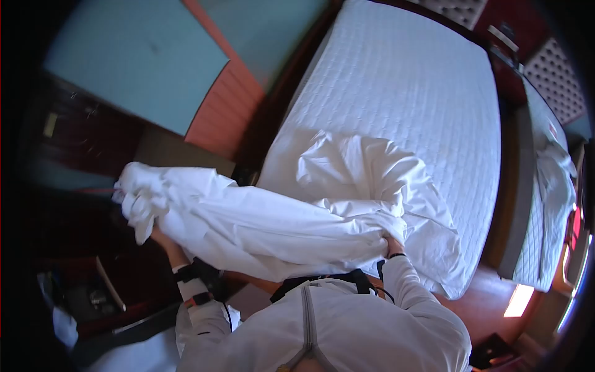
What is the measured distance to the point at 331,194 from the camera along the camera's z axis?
2.640ft

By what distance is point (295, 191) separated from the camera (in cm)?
81.4

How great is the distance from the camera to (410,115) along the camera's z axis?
32.35 inches

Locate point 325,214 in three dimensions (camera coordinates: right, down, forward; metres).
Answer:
(0.058, 0.090, 0.585)

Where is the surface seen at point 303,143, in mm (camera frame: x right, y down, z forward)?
(-17, -203, 892)

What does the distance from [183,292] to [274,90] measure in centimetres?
128.1

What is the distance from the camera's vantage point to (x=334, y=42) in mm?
921

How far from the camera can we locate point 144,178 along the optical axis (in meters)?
0.289

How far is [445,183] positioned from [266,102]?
1.179 m

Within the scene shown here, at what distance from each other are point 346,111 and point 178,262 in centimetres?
91.1

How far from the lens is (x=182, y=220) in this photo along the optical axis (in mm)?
309

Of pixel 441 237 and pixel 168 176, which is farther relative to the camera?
pixel 441 237

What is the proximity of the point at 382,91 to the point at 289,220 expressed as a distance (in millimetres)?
801

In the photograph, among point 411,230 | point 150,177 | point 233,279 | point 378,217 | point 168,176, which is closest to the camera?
point 150,177

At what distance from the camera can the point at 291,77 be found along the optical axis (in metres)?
1.263

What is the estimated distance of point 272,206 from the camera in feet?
1.746

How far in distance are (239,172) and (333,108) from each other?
858 mm

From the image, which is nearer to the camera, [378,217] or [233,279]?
[378,217]

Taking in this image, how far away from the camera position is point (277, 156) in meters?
0.885

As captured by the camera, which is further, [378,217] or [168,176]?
[378,217]

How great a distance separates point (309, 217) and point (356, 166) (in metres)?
0.351

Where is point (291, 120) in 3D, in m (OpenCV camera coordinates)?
(-0.078, -0.323, 0.913)

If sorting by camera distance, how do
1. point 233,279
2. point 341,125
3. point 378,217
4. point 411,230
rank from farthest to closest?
point 233,279 > point 341,125 > point 411,230 > point 378,217
